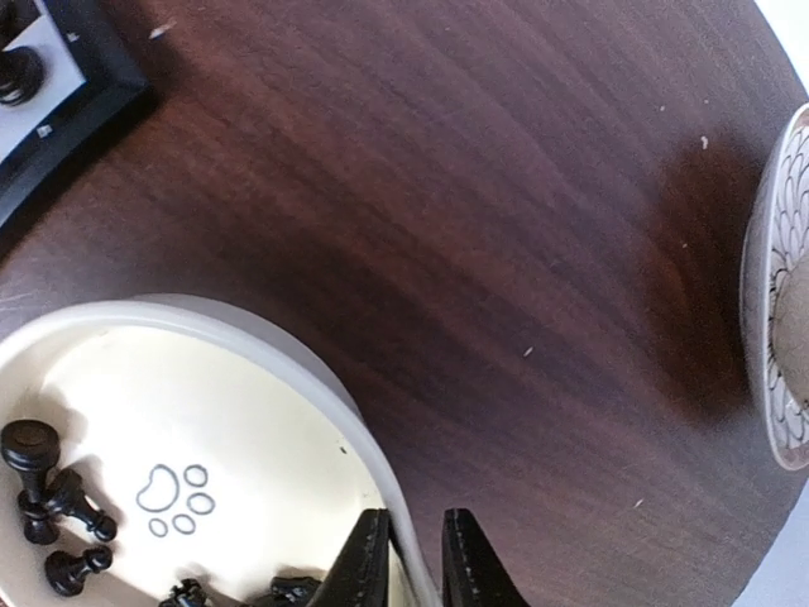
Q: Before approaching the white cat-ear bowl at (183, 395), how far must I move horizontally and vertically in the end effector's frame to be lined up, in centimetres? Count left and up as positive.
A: +6.0, +2.5
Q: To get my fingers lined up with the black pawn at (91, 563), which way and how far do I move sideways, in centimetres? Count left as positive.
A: +9.9
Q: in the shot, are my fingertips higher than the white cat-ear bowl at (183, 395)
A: no
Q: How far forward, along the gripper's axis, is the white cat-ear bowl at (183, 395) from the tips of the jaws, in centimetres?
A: 1.7
